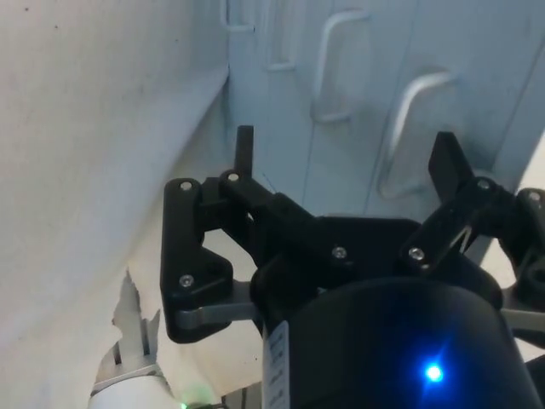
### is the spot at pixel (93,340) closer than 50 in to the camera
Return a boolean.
True

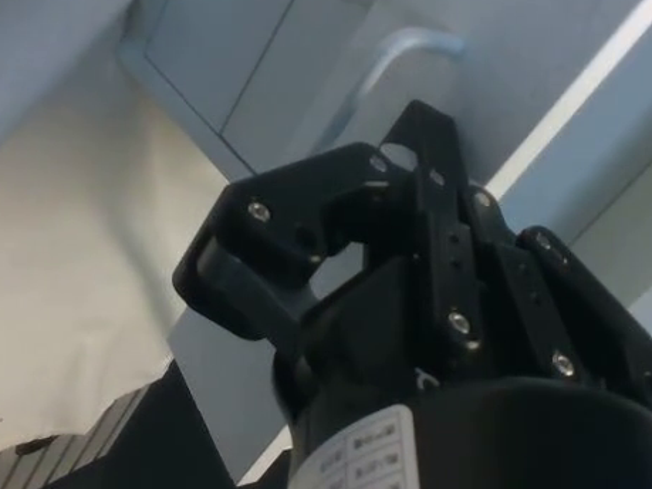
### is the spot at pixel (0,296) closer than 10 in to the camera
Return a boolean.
False

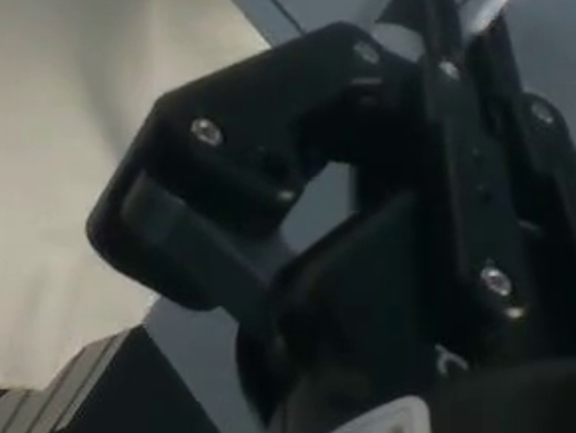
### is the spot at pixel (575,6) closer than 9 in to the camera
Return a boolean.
False

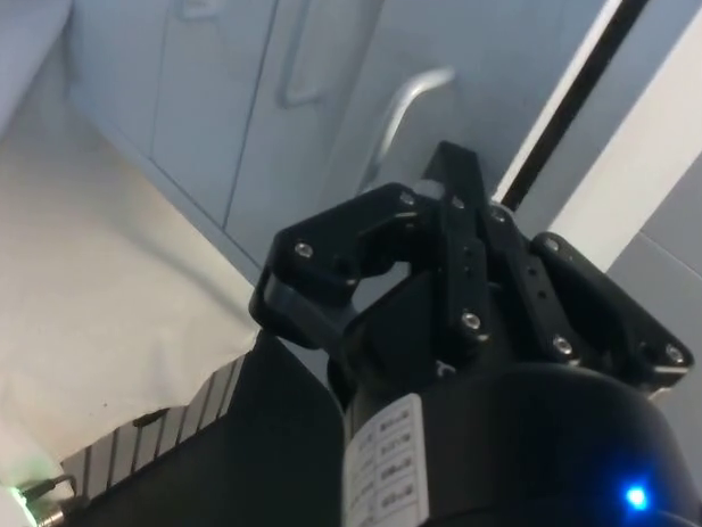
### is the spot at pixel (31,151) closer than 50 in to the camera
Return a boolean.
True

